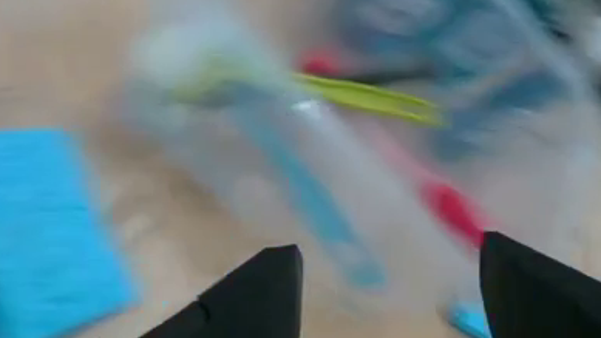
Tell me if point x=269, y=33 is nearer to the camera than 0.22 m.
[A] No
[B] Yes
A
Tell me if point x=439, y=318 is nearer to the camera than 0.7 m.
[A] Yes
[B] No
A
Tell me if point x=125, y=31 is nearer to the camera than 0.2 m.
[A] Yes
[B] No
B
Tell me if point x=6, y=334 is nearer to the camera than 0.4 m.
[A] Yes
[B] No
A
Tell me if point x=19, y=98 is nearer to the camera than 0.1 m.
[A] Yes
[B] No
B
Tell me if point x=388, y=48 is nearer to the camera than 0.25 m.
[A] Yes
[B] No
B
